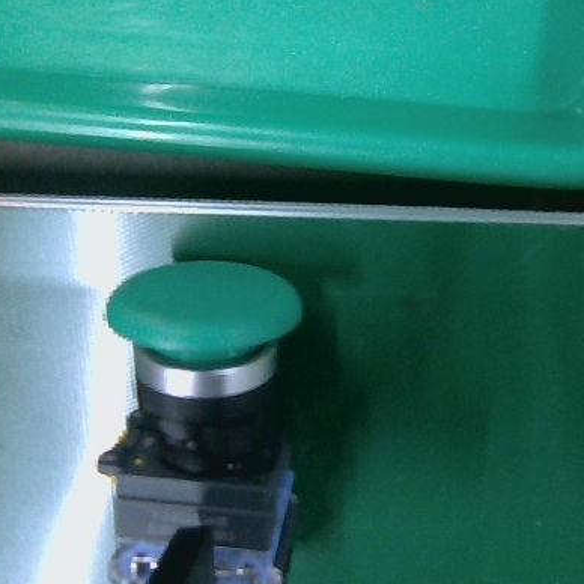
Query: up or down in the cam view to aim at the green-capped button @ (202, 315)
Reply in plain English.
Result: Going by the hand-eye camera, the hand must shift toward the green-capped button @ (202, 315) up.
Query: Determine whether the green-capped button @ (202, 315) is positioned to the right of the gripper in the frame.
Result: No.
